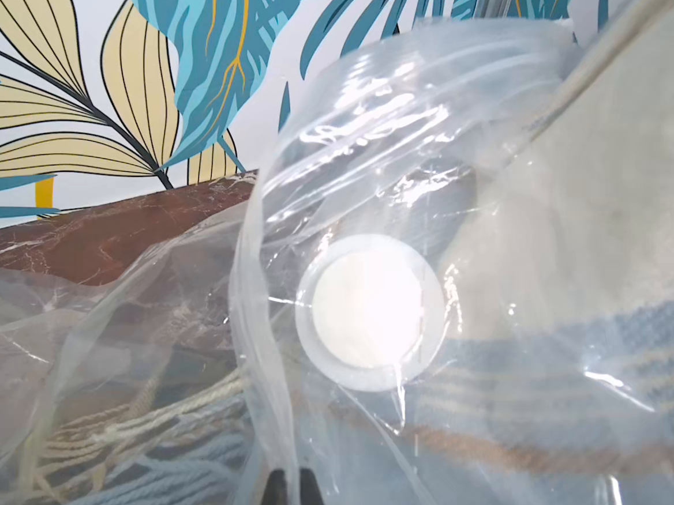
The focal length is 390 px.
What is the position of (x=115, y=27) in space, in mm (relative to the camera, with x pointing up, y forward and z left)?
(229, 401, 241)

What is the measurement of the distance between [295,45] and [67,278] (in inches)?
15.55

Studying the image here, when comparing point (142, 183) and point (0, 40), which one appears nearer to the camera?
point (0, 40)

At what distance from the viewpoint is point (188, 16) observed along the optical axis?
1.434ft

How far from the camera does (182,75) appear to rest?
0.465m

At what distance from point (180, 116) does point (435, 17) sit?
416mm

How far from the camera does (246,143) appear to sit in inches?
22.07

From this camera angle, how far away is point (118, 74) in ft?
1.391

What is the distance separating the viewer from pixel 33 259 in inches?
14.83

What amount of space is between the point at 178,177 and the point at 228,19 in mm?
198

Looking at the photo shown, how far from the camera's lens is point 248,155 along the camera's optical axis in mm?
572

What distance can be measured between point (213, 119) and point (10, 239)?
27.8 cm

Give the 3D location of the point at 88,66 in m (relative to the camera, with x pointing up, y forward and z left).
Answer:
(0.193, 0.404, 0.275)

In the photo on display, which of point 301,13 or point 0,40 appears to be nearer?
point 0,40

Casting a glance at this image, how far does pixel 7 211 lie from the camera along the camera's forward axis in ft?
1.393

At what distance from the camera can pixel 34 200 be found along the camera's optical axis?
0.437 meters

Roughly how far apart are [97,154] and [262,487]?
0.421 meters

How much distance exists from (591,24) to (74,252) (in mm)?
700

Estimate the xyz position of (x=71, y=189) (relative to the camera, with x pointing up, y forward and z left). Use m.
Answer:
(0.074, 0.454, 0.336)

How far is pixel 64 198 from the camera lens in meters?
0.455
